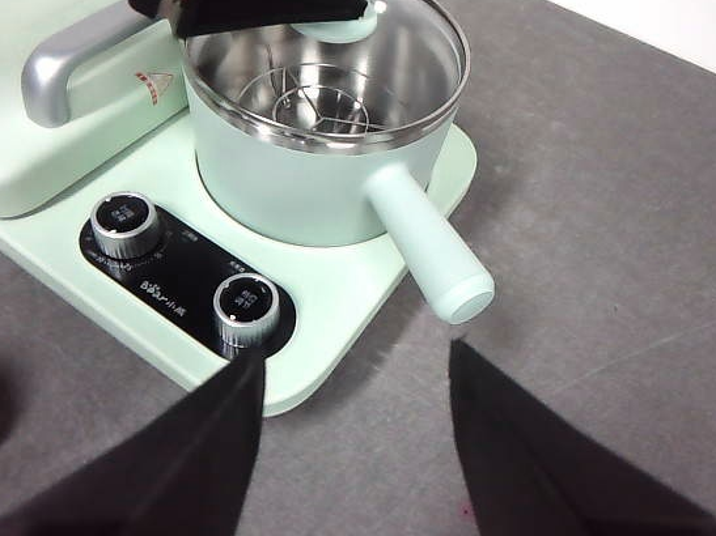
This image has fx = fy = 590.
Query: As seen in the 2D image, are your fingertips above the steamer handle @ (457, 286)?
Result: no
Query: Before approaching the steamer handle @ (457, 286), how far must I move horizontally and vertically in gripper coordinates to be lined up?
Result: 4.5 cm to the right, then 5.3 cm down
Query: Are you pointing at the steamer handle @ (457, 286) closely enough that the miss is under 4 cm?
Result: no
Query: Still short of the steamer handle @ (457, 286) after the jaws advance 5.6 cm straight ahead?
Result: yes
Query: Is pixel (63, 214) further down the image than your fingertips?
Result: no
